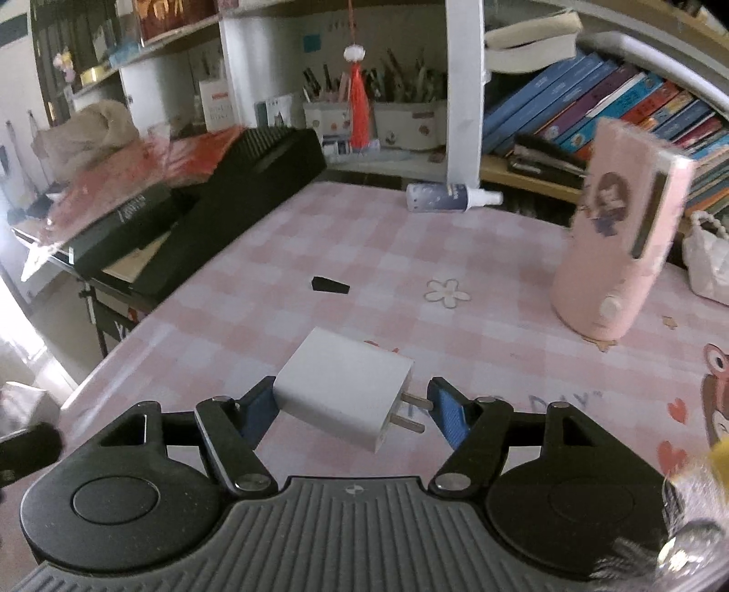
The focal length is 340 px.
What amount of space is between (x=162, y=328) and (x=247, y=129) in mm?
394

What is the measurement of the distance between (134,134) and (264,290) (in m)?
0.736

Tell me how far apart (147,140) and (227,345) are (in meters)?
0.588

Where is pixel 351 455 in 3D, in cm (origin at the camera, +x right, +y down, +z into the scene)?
(-0.1, 8.8, 18.5)

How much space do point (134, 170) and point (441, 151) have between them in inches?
21.44

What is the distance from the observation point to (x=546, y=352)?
0.226 m

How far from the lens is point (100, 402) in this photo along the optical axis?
214 millimetres

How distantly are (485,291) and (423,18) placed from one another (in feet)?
1.854

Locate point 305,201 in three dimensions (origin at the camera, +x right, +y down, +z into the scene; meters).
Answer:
(-0.062, -0.134, 0.434)

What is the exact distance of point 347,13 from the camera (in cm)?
52.5

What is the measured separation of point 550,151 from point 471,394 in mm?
355

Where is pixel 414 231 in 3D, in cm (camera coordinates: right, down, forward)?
(6.7, -7.8, 36.1)

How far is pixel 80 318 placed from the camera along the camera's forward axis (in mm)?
1450

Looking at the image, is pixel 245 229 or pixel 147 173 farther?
pixel 147 173

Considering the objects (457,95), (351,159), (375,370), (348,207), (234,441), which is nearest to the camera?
(234,441)

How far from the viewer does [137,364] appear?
243mm

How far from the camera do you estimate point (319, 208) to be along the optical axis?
0.416 meters

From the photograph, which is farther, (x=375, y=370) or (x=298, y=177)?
(x=298, y=177)

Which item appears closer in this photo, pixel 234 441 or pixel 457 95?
pixel 234 441

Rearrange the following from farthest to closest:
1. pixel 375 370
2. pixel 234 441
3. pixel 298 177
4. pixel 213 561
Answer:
pixel 298 177 → pixel 375 370 → pixel 234 441 → pixel 213 561

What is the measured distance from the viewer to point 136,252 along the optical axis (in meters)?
0.355

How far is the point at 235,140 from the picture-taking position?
482mm

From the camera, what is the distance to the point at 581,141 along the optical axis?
349 mm
